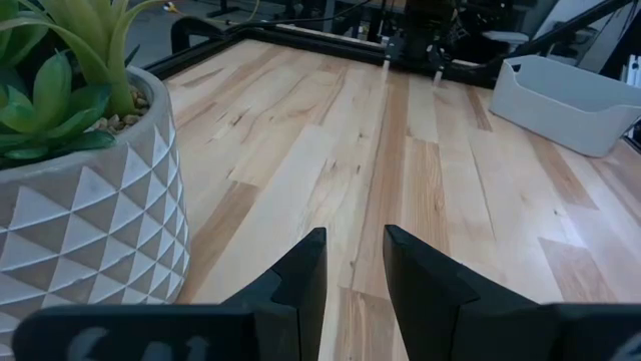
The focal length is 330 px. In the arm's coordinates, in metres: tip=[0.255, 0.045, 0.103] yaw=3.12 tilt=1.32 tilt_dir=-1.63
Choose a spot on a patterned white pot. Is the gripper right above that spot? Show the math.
Patterned white pot: at (94, 234)
Going straight down, the gripper lands: below the image
Error right in the image ≈ -0.099 m
Error up in the image ≈ 0.015 m
Image right, in the arm's axes = (cos(yaw), sin(yaw)) = (cos(3.12), sin(3.12)) = (-1.000, 0.022)
Image up, in the arm's axes = (-sin(yaw), cos(yaw)) = (-0.022, -1.000)
Move = error right × image right + error up × image up = -0.099 × (-1.000, 0.022) + 0.015 × (-0.022, -1.000) = (0.099, -0.017) m
New position = tip + move = (0.255, 0.045) + (0.099, -0.017) = (0.354, 0.028) m
Distance to move = √(0.099² + (-0.017)²) = 0.100 m
Lined up (within 0.02 m)? 0.100 ≥ 0.02, so no
